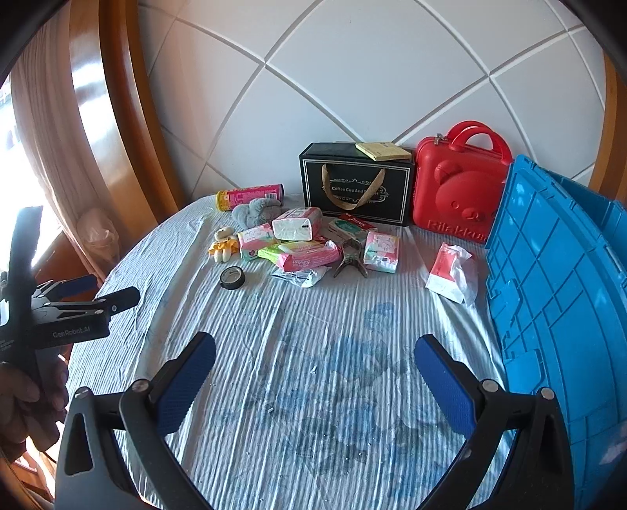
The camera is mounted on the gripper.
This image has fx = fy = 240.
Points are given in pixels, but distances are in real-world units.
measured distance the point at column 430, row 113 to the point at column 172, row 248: 816 millimeters
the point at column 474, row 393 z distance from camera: 63 millimeters
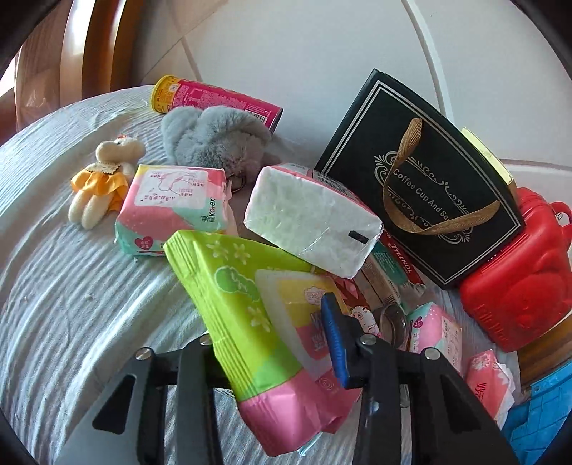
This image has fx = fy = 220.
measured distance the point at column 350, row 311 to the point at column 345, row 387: 90 millimeters
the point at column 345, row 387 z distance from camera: 66 millimeters
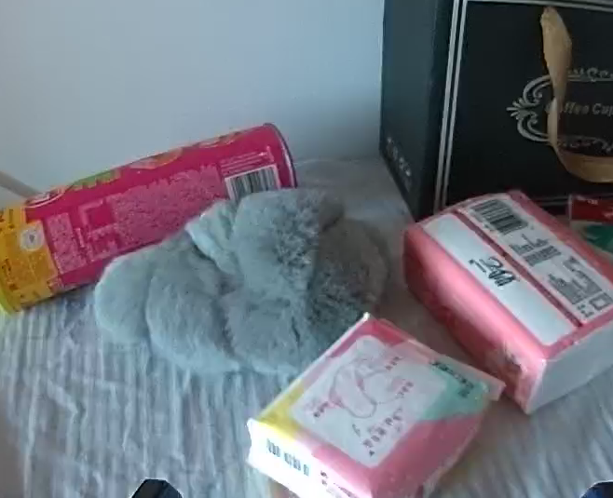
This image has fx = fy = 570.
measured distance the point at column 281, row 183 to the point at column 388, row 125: 111 millimeters
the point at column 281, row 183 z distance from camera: 368 millimeters
